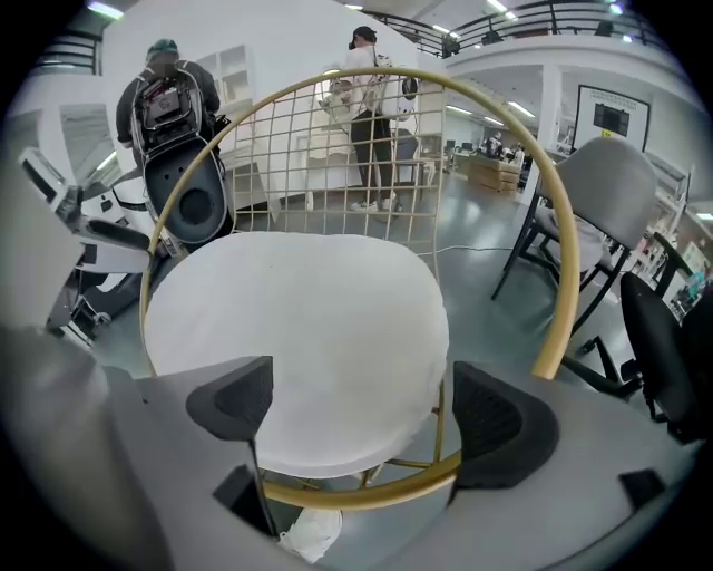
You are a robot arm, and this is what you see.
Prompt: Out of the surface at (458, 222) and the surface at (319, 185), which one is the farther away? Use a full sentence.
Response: Out of the surface at (458, 222) and the surface at (319, 185), the one further from the camera is the surface at (319, 185).

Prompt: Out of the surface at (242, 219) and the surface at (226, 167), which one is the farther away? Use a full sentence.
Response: Out of the surface at (242, 219) and the surface at (226, 167), the one further from the camera is the surface at (242, 219).

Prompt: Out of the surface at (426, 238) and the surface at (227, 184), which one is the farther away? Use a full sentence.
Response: Out of the surface at (426, 238) and the surface at (227, 184), the one further from the camera is the surface at (227, 184).

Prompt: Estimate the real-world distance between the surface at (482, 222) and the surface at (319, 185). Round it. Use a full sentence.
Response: The vector from the surface at (482, 222) to the surface at (319, 185) has a length of 189 centimetres.

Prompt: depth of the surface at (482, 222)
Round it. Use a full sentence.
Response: From the lens, the surface at (482, 222) is about 140 centimetres away.

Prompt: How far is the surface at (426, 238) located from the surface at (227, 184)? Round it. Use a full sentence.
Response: The distance of the surface at (426, 238) from the surface at (227, 184) is about 219 centimetres.

